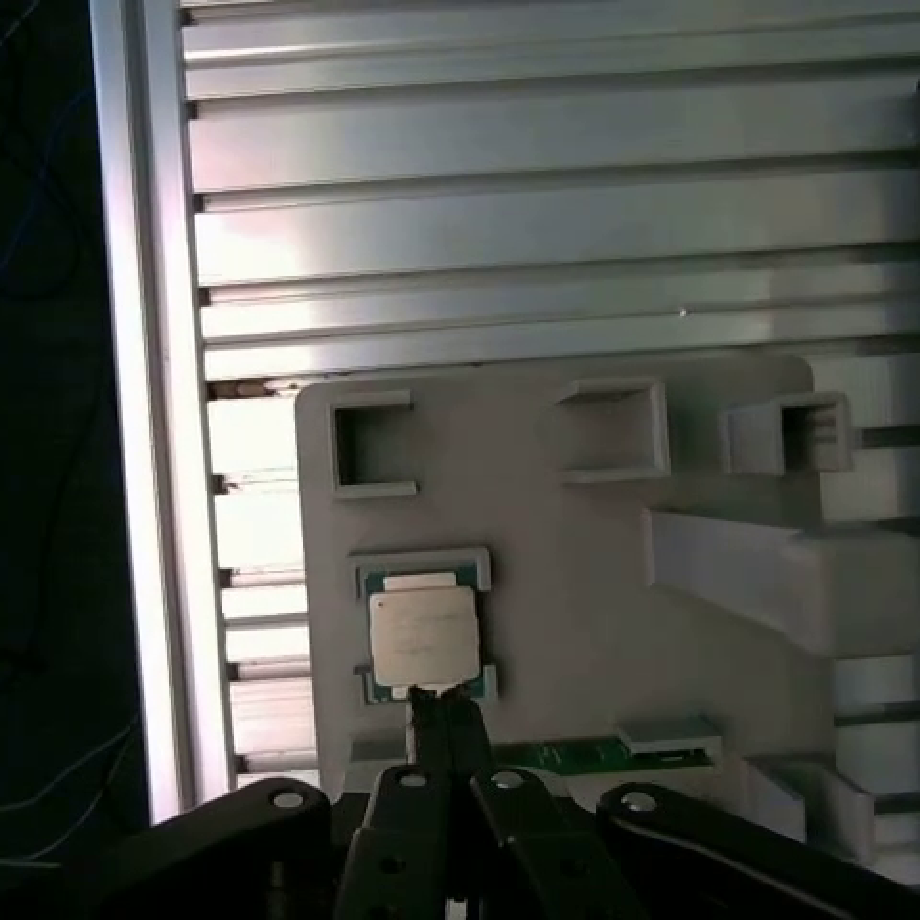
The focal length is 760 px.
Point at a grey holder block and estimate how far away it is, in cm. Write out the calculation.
Location: (796, 432)
Edge pixels: (721, 439), (851, 430)
Apparent size = √((851 - 721)² + (439 - 430)²) = 130 px
Actual size ≈ 4.8 cm
Distance = focal length × actual size / apparent size = 760 × 4.8 / 130 = 28.1 cm
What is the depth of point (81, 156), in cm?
113.6
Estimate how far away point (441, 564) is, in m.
0.30
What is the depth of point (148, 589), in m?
0.32
